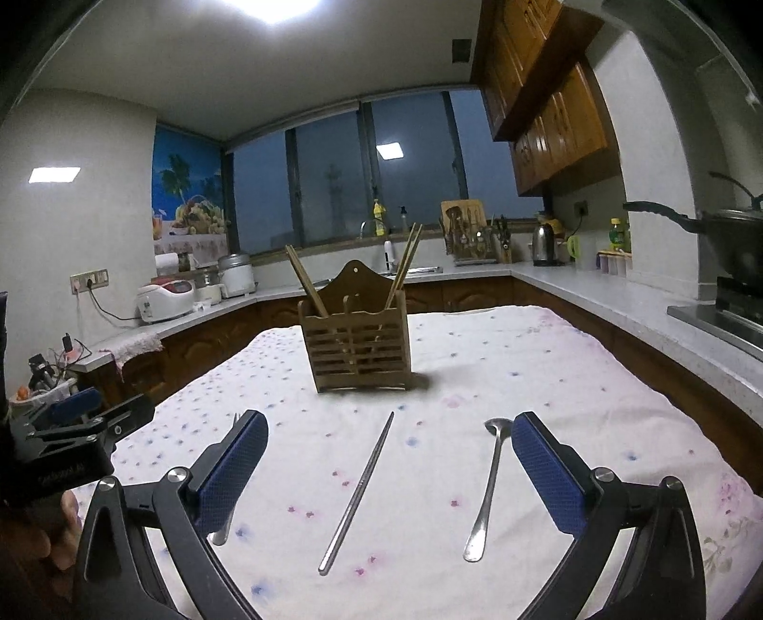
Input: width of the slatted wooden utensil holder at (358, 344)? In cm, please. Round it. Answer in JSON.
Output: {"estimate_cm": 15}
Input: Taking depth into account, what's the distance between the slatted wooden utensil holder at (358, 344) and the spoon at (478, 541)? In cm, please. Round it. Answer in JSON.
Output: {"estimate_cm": 30}
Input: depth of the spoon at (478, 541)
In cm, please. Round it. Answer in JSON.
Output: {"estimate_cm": 16}
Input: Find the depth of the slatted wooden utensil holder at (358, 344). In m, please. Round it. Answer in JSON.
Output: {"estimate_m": 0.41}
